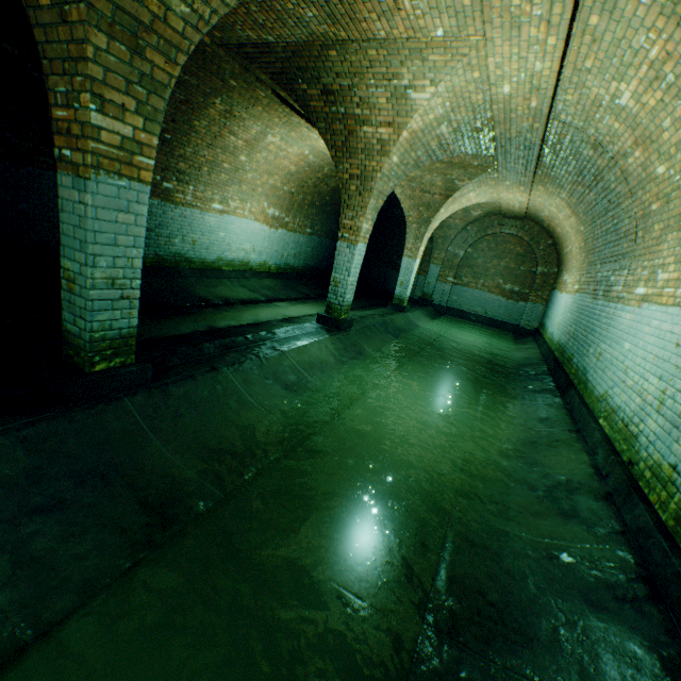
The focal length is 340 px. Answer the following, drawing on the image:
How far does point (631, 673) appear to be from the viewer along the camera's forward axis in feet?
6.11

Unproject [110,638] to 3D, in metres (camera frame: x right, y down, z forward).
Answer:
(-1.22, 1.58, 1.80)

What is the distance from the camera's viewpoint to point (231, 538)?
253cm

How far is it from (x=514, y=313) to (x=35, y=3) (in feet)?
52.5

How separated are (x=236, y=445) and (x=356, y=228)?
5009 mm

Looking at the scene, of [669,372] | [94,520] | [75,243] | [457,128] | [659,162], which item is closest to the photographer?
[94,520]

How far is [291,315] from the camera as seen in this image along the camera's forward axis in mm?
9875

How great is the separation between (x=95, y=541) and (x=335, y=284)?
5.91m

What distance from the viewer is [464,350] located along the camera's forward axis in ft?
34.2

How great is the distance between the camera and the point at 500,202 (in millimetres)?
11555

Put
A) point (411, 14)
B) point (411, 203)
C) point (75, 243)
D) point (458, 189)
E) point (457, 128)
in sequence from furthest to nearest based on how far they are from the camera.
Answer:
point (411, 203), point (458, 189), point (457, 128), point (411, 14), point (75, 243)

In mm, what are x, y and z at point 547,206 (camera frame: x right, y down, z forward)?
(6297, -4063, 10359)

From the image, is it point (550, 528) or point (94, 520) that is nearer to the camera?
point (94, 520)

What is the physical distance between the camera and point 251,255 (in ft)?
38.2

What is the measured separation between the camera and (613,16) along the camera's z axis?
10.4 feet

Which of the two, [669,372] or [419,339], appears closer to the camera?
[669,372]

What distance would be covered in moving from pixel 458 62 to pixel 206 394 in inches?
204

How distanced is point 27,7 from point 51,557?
3.61m

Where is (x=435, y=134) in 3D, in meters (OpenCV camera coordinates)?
(1.72, -3.72, 6.15)

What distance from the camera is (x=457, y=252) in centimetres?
1530

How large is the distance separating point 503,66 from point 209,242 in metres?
8.15

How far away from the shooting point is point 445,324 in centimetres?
1374

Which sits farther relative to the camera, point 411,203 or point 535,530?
point 411,203
